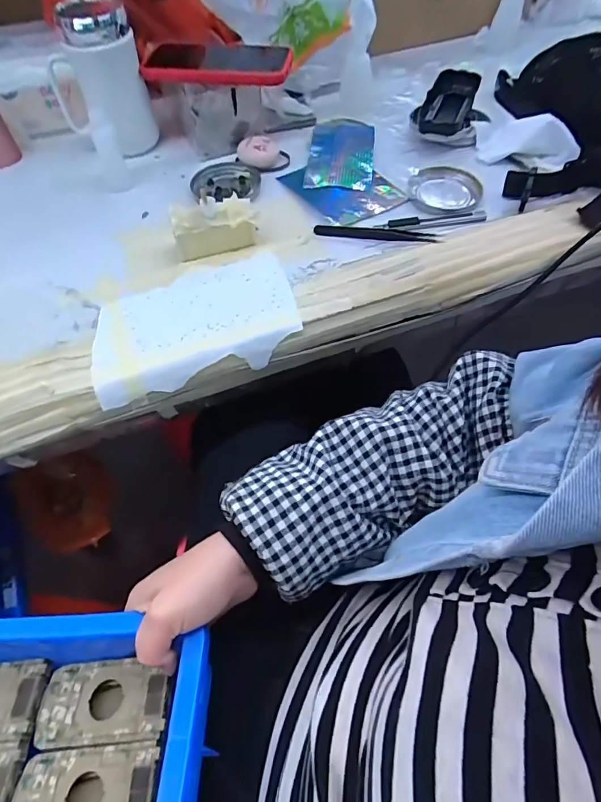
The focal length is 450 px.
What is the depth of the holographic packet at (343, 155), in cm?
55.6
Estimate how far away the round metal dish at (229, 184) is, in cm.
52.7
